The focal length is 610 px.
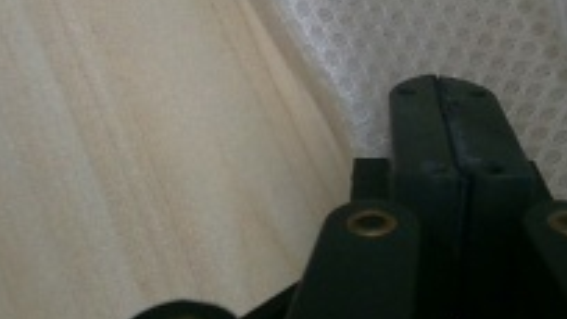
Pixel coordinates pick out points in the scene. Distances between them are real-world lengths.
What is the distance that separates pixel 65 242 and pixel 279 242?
1.44 inches

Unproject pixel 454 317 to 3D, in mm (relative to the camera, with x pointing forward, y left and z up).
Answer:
(71, -20, -18)

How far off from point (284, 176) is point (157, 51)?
33 millimetres

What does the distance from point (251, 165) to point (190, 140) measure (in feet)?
0.039

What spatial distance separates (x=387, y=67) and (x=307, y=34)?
0.018 metres

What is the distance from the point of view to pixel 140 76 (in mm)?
114

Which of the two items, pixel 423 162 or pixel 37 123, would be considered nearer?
pixel 423 162

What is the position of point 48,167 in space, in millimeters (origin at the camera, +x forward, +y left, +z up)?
(114, 40, -1)

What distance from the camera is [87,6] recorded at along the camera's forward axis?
0.115 metres

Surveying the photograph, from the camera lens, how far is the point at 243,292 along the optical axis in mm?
110

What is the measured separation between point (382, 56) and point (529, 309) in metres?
0.050

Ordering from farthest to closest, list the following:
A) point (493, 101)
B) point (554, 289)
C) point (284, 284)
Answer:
1. point (284, 284)
2. point (493, 101)
3. point (554, 289)

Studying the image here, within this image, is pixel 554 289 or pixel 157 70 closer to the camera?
pixel 554 289

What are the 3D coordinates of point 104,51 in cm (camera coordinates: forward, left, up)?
(11.4, 3.2, 2.0)

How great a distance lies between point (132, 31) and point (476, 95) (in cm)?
6.5

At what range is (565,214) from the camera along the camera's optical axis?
6.2cm

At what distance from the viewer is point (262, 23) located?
0.112 meters

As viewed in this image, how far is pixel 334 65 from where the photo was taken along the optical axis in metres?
0.107

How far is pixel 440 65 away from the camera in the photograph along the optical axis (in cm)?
9.5

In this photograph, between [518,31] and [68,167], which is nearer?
[518,31]

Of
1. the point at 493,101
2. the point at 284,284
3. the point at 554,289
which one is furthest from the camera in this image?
the point at 284,284

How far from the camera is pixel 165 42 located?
114mm

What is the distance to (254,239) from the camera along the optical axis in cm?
11.0
